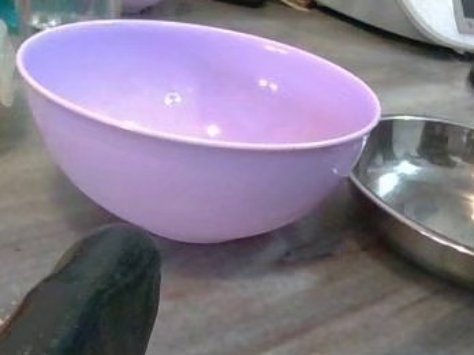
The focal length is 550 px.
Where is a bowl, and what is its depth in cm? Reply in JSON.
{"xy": [247, 127], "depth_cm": 29.2}
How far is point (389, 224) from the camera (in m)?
0.244
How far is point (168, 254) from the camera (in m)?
0.223
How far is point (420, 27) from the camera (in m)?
0.600
